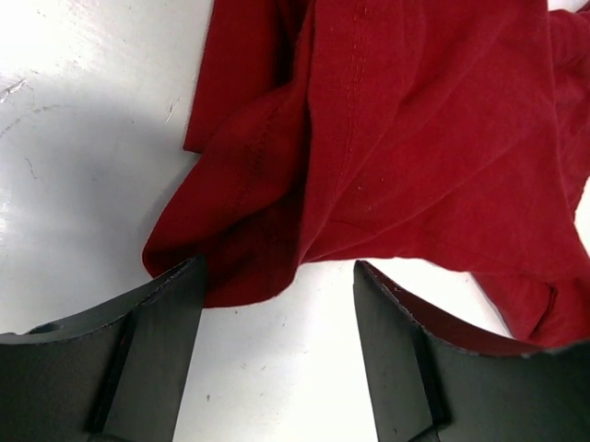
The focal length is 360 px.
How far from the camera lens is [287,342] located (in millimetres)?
212

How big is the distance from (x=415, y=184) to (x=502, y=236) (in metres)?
0.128

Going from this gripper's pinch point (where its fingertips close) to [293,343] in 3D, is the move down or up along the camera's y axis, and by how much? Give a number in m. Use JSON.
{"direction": "down", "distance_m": 0.055}

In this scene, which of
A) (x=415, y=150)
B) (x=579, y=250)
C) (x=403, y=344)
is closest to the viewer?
(x=403, y=344)

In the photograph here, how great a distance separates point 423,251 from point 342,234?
0.085 metres

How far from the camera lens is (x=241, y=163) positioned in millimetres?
141

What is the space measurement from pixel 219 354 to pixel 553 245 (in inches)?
11.79

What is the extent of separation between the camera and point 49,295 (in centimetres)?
13.4

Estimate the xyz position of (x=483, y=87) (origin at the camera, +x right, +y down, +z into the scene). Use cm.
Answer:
(11.7, -8.3, 21.9)

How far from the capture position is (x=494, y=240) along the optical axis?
27.4 cm

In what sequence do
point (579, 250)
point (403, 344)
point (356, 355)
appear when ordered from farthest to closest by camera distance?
point (579, 250) → point (356, 355) → point (403, 344)

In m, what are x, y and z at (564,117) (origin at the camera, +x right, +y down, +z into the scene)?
(0.240, -0.094, 0.316)

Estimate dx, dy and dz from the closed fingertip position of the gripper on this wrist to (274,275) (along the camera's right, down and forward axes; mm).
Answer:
(-3, 5, 10)

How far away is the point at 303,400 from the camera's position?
0.777 ft

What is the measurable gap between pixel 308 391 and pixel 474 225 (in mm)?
164

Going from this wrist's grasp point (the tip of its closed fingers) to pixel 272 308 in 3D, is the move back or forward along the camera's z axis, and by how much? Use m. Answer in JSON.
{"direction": "forward", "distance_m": 0.050}

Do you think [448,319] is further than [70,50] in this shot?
No

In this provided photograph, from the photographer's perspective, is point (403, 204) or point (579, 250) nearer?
point (403, 204)

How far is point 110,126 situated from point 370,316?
113 mm

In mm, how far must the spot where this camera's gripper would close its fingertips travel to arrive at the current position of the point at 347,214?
59

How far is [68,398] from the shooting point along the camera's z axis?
0.061 metres

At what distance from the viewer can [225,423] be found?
0.668 feet

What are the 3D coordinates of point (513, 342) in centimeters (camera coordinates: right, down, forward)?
(4.4, 2.4, 7.1)

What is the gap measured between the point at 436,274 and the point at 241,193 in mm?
201

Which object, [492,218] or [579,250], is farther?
[579,250]

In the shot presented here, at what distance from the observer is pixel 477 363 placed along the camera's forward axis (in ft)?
0.161

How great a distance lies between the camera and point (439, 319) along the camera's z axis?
8.6cm
